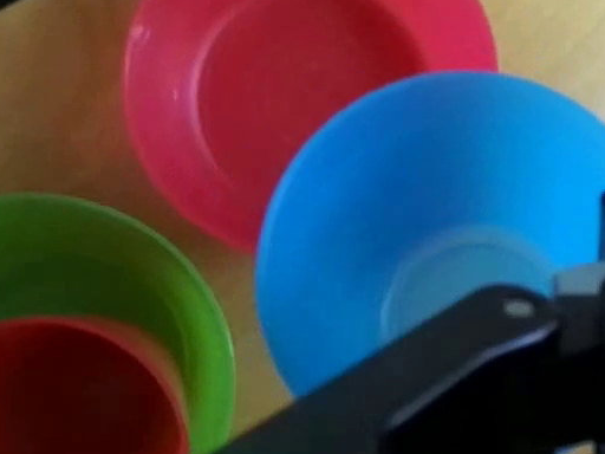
<question>Depth reading at the surface at (x=34, y=31)? No need to be exact.</question>
<answer>Seen from the camera, the surface at (x=34, y=31) lies at a depth of 33 cm.</answer>
<question>Quick one: depth of the surface at (x=319, y=234)? No need to be exact.</question>
<answer>The estimated depth of the surface at (x=319, y=234) from the camera is 18 cm.</answer>
<question>What's the distance to the surface at (x=454, y=49) from the camera position? No need to be exact.</question>
<answer>In this image, the depth of the surface at (x=454, y=49) is roughly 31 cm.</answer>
<question>What's the 3D distance the surface at (x=457, y=345) to the surface at (x=18, y=206)? No need to be exact.</question>
<answer>The distance from the surface at (x=457, y=345) to the surface at (x=18, y=206) is 20 cm.</answer>
<question>The surface at (x=18, y=206) or the surface at (x=457, y=345): which one is nearer the camera?</question>
<answer>Of the surface at (x=18, y=206) and the surface at (x=457, y=345), nearest the camera position is the surface at (x=457, y=345).</answer>
<question>how much further is the surface at (x=579, y=259) than the surface at (x=438, y=328) from the cam
No need to be exact.</question>
<answer>From the viewpoint, the surface at (x=579, y=259) is farther than the surface at (x=438, y=328) by approximately 7 cm.</answer>
<question>What's the spatial distance between the surface at (x=319, y=234) and the surface at (x=579, y=259)? No need to be exact.</question>
<answer>From the surface at (x=319, y=234) to the surface at (x=579, y=259) it is 6 cm.</answer>
<question>Q: distance between the surface at (x=34, y=31) and the surface at (x=438, y=328)? No need to be exact.</question>
<answer>A string stretched from the surface at (x=34, y=31) to the surface at (x=438, y=328) would measure 25 cm.</answer>
